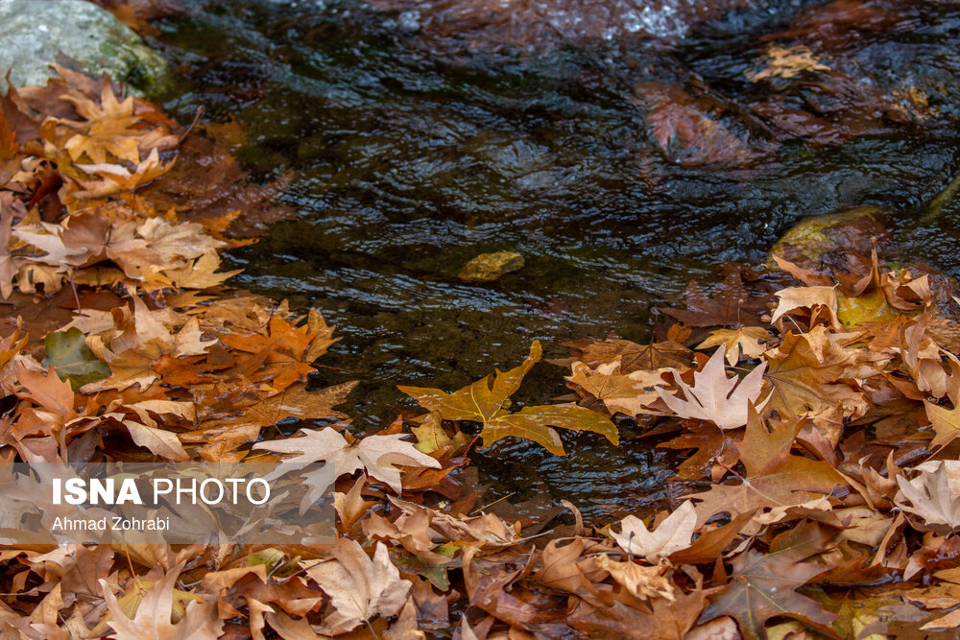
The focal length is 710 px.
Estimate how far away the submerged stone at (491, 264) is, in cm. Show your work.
Edge pixels: (459, 271), (524, 262)
True size ≈ 26.8 cm
Size in pixels = √((524 − 459)² + (271 − 262)²) = 66 px
Distance = focal length × true size / size in pixels = 710 × 26.8 / 66 = 288.3 cm
